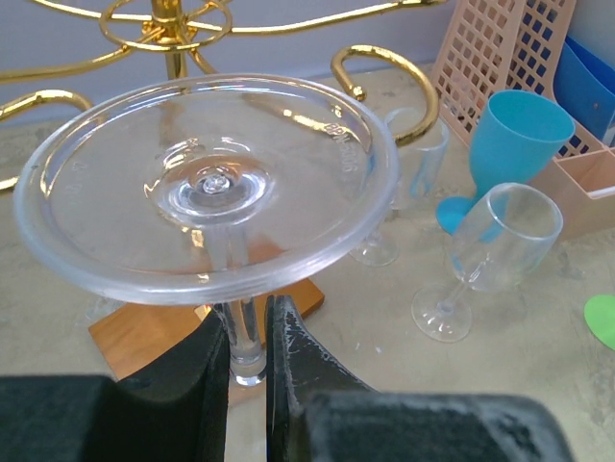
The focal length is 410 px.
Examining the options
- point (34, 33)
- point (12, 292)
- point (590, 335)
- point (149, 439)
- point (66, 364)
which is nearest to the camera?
point (149, 439)

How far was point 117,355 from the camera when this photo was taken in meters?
0.379

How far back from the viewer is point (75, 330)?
0.408 m

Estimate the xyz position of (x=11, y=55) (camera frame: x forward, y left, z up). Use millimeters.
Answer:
(540, 408, 241)

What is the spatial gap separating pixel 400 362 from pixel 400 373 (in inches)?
0.48

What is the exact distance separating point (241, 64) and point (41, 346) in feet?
1.667

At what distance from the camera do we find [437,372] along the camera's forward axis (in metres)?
0.425

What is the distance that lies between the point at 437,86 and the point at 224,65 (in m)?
0.348

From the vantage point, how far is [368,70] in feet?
2.485

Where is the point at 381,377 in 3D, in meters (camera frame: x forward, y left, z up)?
(0.416, -0.074, -0.146)

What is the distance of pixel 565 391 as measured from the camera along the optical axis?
42.8 cm

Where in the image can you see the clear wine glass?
(207, 188)

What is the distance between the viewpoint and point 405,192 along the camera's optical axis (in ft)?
1.330

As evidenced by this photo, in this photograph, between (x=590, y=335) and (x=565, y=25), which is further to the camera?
(x=565, y=25)

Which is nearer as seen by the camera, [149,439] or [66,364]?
[149,439]

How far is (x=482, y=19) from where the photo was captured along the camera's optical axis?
0.559 meters

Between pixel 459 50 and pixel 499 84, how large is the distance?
92 mm

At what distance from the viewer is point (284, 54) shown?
2.285 feet
